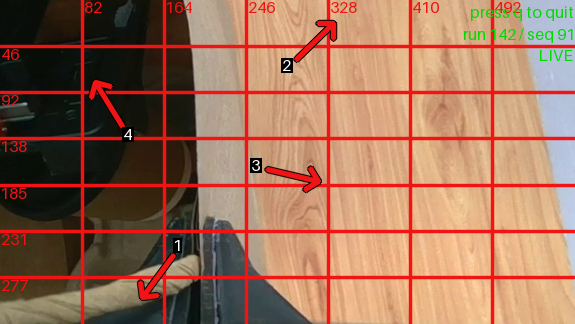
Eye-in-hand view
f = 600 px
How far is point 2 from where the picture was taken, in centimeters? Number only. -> 57.5
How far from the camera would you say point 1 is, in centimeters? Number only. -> 9.1
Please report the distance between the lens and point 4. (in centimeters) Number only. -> 17.9
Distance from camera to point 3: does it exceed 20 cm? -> yep
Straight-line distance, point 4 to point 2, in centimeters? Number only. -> 42.3
